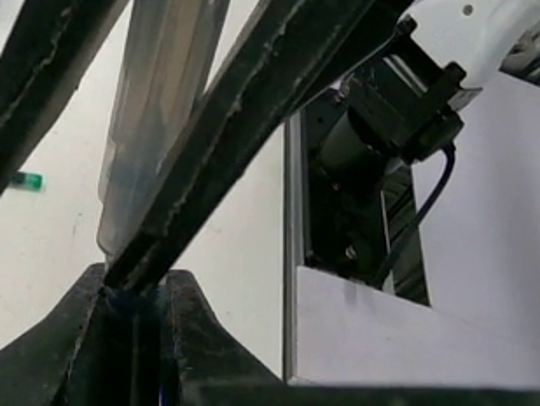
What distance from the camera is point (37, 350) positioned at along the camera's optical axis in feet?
0.302

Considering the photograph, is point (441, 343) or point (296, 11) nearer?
point (296, 11)

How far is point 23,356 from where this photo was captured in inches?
3.56

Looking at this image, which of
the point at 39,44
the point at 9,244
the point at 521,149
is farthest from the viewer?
the point at 521,149

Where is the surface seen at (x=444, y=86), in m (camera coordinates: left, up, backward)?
(-0.113, 0.076, -0.472)

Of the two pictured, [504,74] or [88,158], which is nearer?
[88,158]

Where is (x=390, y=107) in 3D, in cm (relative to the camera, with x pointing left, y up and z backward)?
(-8.2, 6.6, -49.4)

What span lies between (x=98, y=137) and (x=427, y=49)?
241mm

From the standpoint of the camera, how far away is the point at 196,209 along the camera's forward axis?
0.258 ft

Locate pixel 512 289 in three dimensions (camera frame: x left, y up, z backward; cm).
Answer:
(-20.6, -7.4, -62.4)

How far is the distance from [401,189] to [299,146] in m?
0.103

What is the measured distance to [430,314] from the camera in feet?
1.844

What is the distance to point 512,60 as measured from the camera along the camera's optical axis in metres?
0.834

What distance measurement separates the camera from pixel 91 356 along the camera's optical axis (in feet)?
0.322

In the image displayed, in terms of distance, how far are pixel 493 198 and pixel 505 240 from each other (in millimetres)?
47

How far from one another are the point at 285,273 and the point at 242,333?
71 mm

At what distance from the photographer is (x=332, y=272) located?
0.533 m

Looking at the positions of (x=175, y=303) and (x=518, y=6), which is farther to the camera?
(x=518, y=6)

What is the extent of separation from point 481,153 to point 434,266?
177 mm

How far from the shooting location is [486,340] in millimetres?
573

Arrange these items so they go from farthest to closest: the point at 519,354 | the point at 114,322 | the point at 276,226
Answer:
the point at 519,354, the point at 276,226, the point at 114,322

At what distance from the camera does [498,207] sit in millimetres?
684

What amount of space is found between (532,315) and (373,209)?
0.165m
